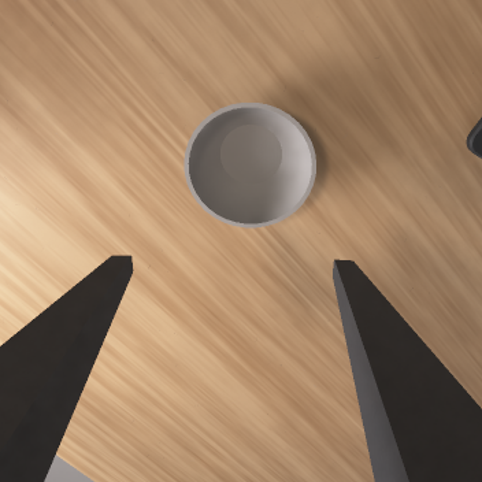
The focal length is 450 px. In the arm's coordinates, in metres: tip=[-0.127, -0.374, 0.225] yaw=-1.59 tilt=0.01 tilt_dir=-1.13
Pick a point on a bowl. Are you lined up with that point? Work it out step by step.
Bowl: at (249, 165)
Spot straight below the gripper: (246, 141)
Offset right in the picture: about 0.002 m
Offset up in the picture: about -0.017 m
Picture right, in the arm's axes = (cos(yaw), sin(yaw)) = (cos(-1.59), sin(-1.59)) = (-0.019, -1.000)
Picture up, in the arm's axes = (-sin(yaw), cos(yaw)) = (1.000, -0.019)
Move = offset right * picture right + offset up * picture up = 0.002 * (-0.019, -1.000) + (-0.017) * (1.000, -0.019) = (-0.017, -0.002) m
New position = tip + move = (-0.127, -0.374) + (-0.017, -0.002) = (-0.144, -0.376) m
Length of the move = sqrt((-0.017)^2 + (-0.002)^2) = 0.017 m
Lined up (within 0.02 m)? 0.017 < 0.02, so yes
